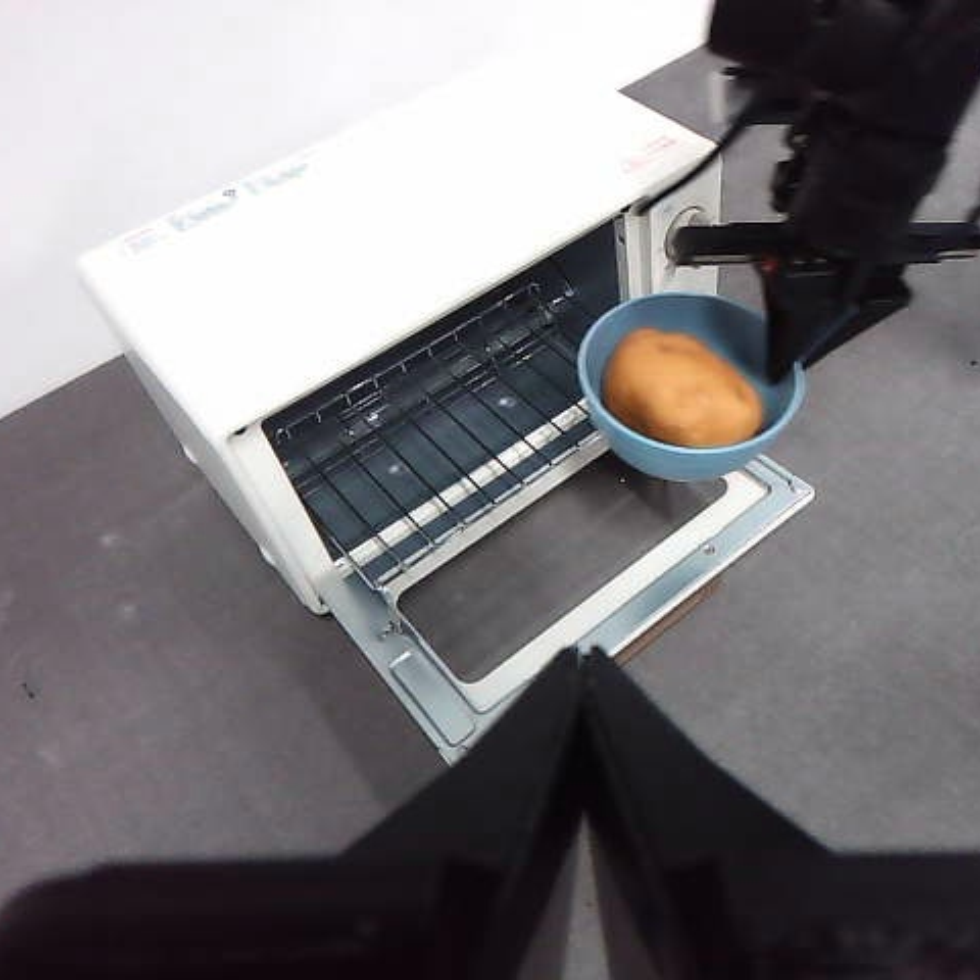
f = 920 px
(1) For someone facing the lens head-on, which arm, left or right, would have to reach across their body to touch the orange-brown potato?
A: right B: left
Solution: A
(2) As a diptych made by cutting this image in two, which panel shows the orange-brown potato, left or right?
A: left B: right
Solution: B
